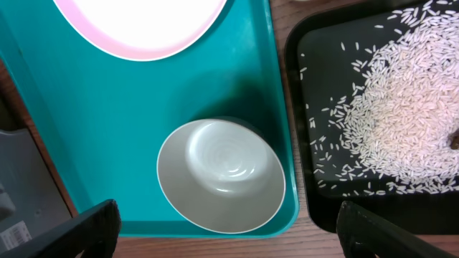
Robot, how far are your fingertips from the black tray @ (423, 212)?
a. 23 cm
b. 13 cm
c. 42 cm
a
